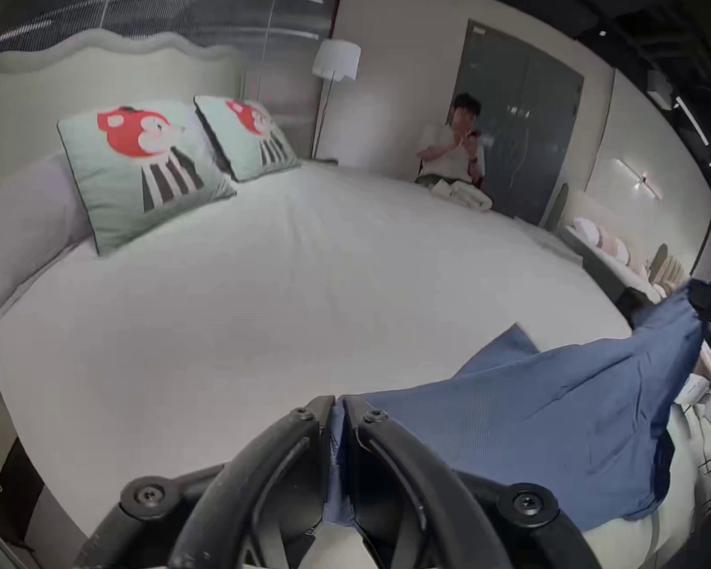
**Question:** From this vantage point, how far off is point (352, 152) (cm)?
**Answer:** Roughly 252.9 cm.

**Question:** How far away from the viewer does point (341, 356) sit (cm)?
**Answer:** Roughly 28.5 cm.

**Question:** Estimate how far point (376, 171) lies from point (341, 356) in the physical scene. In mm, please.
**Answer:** Roughly 2669 mm.

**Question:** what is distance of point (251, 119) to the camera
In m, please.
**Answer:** Roughly 0.803 m.

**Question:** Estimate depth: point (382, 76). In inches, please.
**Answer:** Roughly 80.2 in.

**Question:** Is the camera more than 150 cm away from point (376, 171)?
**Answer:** Yes.

